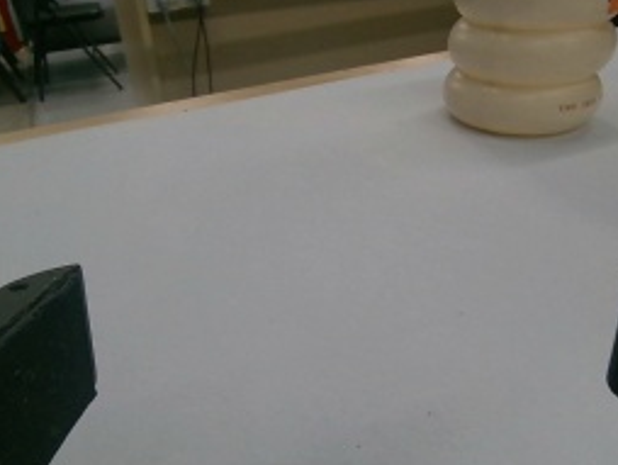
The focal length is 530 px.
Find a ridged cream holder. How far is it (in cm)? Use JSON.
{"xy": [531, 37], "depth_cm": 31.3}
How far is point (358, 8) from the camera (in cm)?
163.7
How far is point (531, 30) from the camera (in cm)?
31.0
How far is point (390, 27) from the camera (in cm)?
170.8
